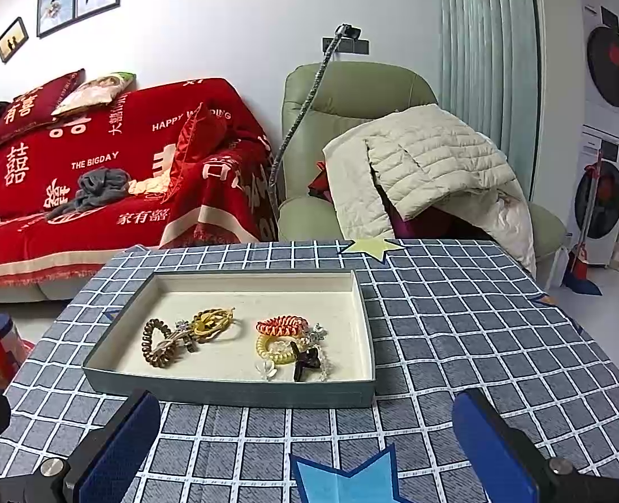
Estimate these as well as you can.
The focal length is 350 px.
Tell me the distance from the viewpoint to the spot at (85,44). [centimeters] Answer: Its depth is about 156.9 cm.
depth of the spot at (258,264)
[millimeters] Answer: Estimated at 561 mm.
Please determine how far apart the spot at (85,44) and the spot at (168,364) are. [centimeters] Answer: Roughly 228.5 cm.
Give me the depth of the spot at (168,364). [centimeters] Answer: Somewhere near 33.9 cm.
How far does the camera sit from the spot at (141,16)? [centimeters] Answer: I'd say 155.3 cm.
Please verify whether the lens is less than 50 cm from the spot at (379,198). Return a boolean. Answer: False
